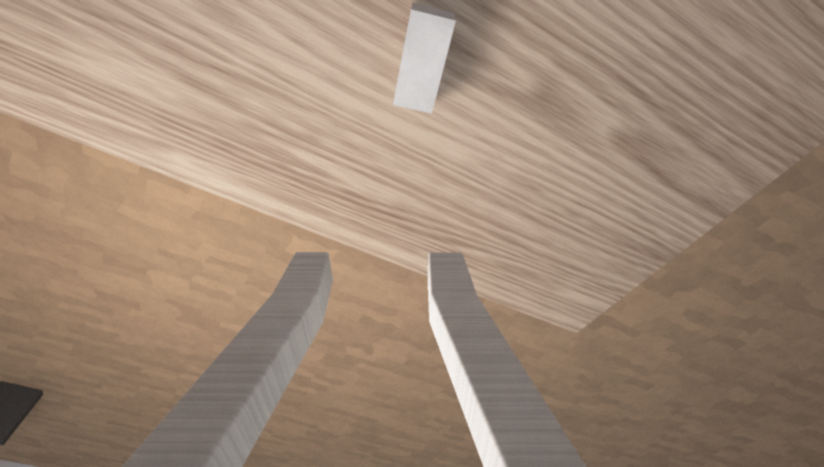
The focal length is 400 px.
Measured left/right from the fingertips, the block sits 1.9 cm right.
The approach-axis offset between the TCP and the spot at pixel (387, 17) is 30.5 cm.
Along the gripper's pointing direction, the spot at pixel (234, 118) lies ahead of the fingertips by 31.4 cm.
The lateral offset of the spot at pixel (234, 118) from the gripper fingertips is 17.6 cm left.
